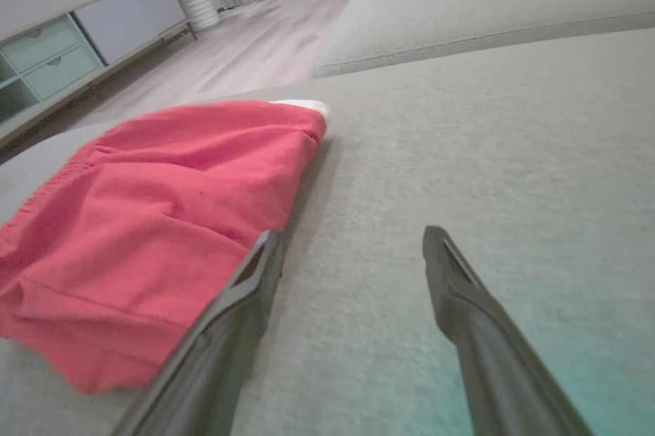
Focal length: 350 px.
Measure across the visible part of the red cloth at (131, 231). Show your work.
True size: about 15.7 cm
Edges: (30, 347), (244, 102)
Size in pixels = sqrt((244 - 30)^2 + (347 - 102)^2) = 325 px
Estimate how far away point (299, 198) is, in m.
0.196
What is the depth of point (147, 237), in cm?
13.9
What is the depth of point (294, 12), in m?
2.556
